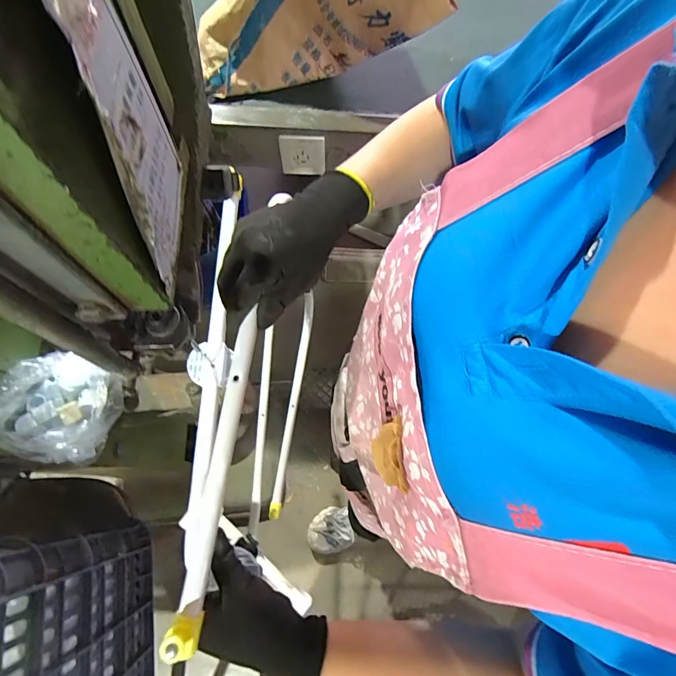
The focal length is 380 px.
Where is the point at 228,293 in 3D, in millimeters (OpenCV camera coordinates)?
(-93, -38, 325)

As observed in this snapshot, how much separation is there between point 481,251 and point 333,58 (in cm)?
72.9

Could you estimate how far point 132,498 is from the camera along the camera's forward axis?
1101mm

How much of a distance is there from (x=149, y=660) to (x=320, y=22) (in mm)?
1079

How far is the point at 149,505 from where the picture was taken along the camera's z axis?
1172mm

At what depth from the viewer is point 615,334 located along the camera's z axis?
16.4 cm

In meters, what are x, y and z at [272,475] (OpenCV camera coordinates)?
(-0.216, 0.454, 1.250)

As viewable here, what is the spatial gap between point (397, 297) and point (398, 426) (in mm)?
85

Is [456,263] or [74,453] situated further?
[74,453]

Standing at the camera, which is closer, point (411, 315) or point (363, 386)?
point (411, 315)

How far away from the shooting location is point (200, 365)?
0.38 m

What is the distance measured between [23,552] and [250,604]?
9.31 inches

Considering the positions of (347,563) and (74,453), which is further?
(347,563)

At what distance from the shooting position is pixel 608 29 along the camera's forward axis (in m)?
0.20

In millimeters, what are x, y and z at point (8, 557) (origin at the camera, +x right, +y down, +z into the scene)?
(-307, 204, 353)

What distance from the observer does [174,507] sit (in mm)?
1253

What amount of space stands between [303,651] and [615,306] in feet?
1.14

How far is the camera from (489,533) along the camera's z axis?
185mm

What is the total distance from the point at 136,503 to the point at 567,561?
4.124ft

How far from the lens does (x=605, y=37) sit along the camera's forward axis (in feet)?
0.65

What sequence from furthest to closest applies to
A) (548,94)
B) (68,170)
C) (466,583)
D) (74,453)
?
(74,453) > (548,94) > (466,583) > (68,170)

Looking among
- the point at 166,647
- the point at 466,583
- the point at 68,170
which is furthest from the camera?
the point at 166,647

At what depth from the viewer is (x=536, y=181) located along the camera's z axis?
0.20 m
